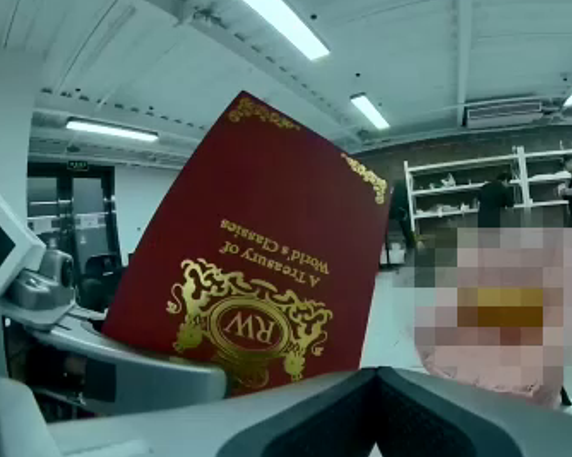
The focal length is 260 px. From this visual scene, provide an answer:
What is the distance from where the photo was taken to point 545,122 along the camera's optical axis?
2.869m

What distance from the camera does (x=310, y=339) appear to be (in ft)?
0.563

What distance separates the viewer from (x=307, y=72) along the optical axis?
10.079 feet

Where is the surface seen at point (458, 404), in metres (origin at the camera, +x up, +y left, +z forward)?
(-0.050, -0.043, 0.051)

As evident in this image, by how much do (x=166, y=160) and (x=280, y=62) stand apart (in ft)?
12.060

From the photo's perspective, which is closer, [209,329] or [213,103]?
[209,329]

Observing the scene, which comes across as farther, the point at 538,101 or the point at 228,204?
the point at 538,101

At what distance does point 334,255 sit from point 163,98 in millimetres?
4147

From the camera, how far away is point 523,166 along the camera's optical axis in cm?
291.3

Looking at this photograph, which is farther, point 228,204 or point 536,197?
point 536,197

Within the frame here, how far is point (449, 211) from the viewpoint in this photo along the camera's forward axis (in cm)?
382.7

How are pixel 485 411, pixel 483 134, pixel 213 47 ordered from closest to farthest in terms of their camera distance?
pixel 485 411
pixel 213 47
pixel 483 134

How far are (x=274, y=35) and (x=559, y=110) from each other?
179.71 inches

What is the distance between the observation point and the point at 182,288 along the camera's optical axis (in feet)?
0.531

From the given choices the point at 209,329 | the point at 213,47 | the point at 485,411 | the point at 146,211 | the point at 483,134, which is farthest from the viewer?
the point at 146,211

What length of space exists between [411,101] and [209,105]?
3.069 meters

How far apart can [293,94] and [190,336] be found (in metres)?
3.745

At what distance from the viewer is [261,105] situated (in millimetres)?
209

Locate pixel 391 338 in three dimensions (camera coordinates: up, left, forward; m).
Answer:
(-0.952, -0.849, 1.967)

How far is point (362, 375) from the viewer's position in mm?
89

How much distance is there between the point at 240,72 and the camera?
3.060 meters

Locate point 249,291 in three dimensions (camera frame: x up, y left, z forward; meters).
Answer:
(-0.040, 0.025, 0.172)
